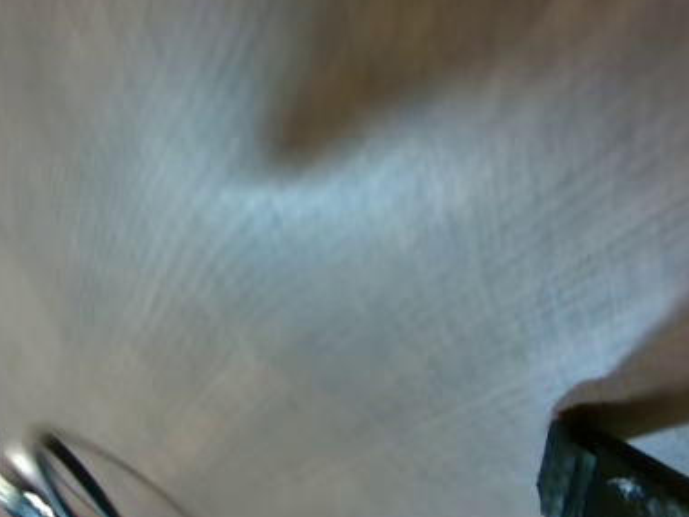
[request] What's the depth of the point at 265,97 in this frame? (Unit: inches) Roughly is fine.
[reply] around 3 inches
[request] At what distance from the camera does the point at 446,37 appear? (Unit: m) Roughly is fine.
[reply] around 0.07 meters
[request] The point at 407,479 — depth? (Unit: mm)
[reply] around 133 millimeters
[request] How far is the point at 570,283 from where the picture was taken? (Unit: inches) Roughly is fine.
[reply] around 3 inches
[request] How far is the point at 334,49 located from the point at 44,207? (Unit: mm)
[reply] around 88 millimeters
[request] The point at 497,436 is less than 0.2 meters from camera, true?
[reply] yep
